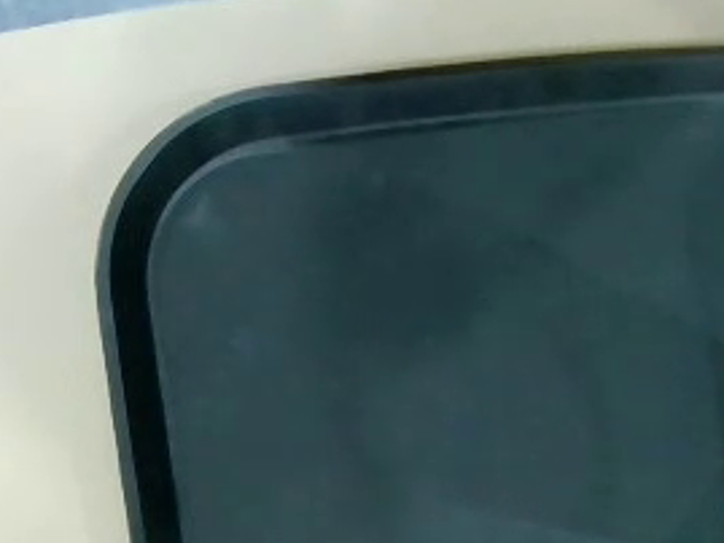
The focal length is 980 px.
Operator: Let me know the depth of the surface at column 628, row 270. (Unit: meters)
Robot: 0.314 meters
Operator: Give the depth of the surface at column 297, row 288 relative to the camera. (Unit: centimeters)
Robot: 30.0 centimeters
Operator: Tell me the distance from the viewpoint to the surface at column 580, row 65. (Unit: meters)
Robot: 0.315 meters
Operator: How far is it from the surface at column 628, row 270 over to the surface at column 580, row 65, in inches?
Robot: 2.7 inches
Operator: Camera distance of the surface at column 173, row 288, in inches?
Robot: 11.6 inches
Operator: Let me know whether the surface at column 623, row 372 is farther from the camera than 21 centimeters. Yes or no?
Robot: yes
